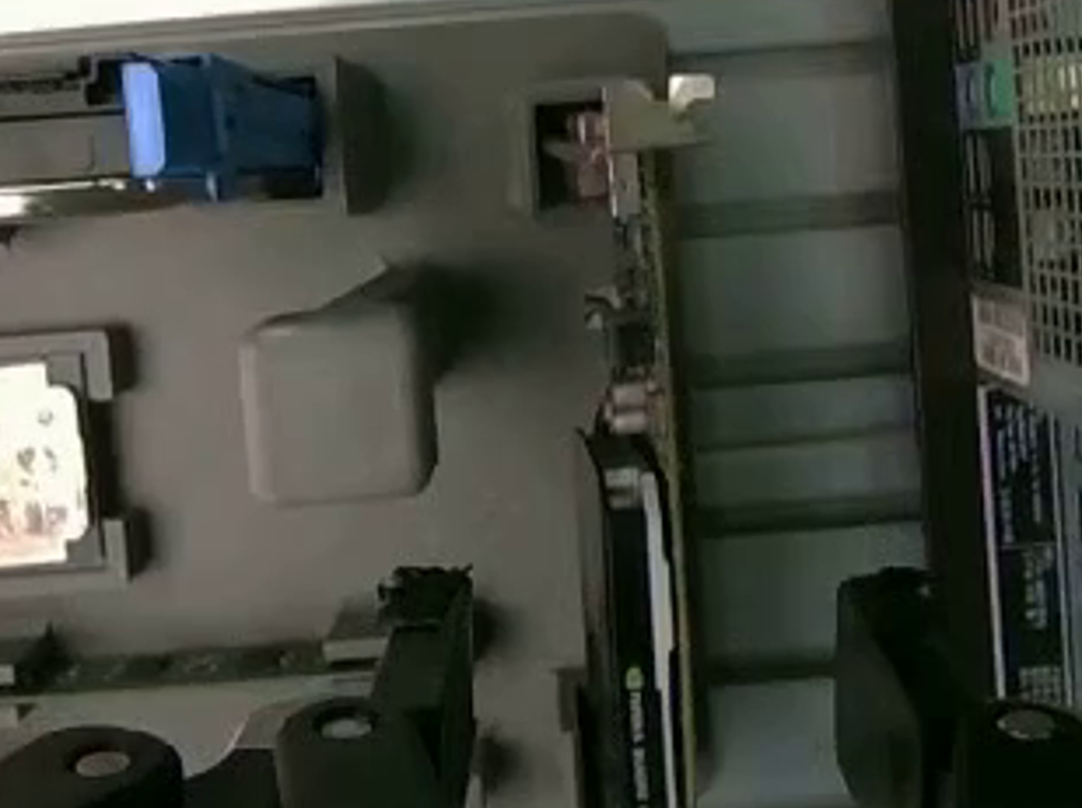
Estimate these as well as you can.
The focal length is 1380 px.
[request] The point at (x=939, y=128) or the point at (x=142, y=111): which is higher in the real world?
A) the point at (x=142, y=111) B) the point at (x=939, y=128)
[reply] A
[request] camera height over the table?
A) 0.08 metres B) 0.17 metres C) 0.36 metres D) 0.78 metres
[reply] C
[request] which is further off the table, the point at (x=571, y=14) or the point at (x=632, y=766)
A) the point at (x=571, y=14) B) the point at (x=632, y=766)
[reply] B
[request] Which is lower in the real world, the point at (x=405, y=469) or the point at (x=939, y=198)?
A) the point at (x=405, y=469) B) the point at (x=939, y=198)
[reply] B
